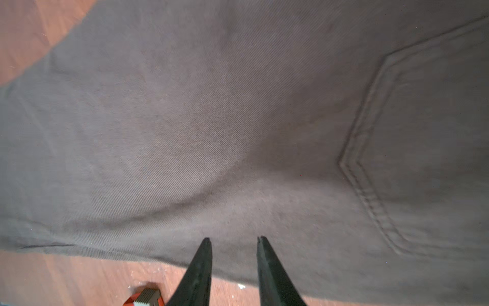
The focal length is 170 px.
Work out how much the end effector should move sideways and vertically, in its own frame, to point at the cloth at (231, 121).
left by 0.2 cm / up by 4.3 cm
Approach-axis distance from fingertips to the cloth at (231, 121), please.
7.4 cm
